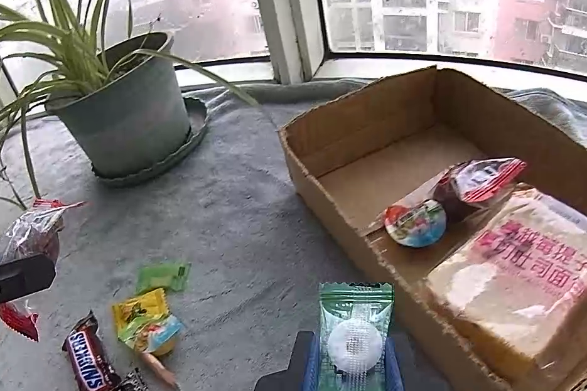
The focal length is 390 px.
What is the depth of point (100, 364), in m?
0.22
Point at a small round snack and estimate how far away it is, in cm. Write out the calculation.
Position in the image: (415, 224)
Edge pixels: (387, 231), (446, 219)
Apparent size = √((446 - 387)² + (231 - 219)²) = 60 px
Physical size ≈ 4.2 cm
Distance from the camera = focal length × physical size / apparent size = 390 × 4.2 / 60 = 27.3 cm
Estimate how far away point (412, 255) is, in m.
0.26
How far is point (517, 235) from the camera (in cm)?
21.6
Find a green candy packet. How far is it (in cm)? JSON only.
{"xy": [353, 346], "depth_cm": 12.4}
